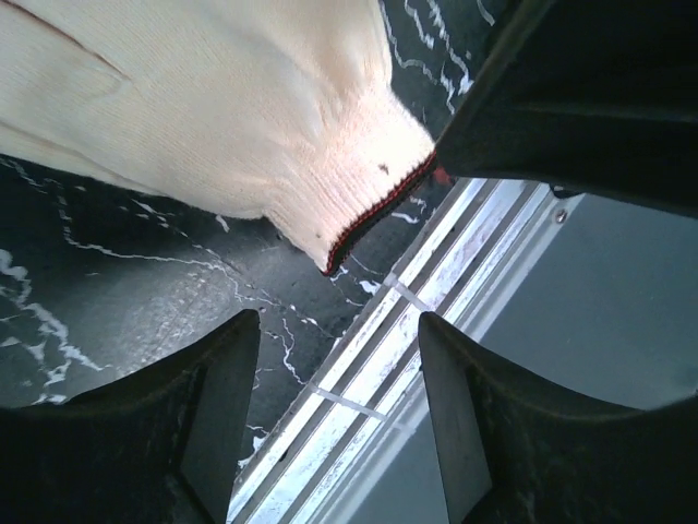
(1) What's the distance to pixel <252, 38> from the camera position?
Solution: Roughly 13.9 cm from the viewpoint.
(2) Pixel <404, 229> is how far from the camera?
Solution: It's roughly 22.7 cm from the lens.
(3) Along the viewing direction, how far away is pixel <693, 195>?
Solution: That's 8.6 cm.
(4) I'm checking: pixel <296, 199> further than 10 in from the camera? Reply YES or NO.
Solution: NO
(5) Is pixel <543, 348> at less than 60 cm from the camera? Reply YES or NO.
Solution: YES
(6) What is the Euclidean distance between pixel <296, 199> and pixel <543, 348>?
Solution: The distance is about 25.6 cm.
